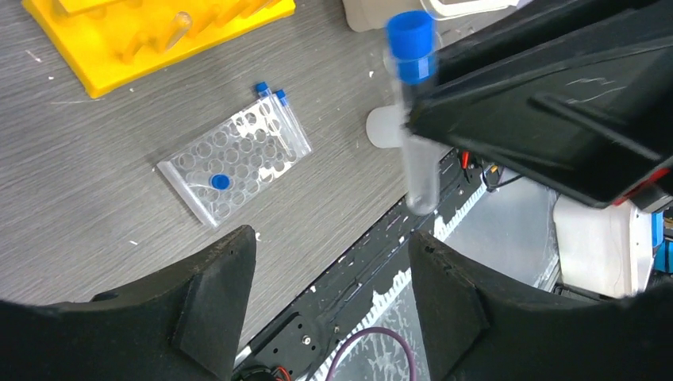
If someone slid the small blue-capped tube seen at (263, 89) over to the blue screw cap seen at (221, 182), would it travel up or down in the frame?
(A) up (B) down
B
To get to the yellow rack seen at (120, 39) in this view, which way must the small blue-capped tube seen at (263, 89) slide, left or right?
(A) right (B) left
B
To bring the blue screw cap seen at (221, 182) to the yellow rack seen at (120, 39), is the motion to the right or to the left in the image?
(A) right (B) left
B
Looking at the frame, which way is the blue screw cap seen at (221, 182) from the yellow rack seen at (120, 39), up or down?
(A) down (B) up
A
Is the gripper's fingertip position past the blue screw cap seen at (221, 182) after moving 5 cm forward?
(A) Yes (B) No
B
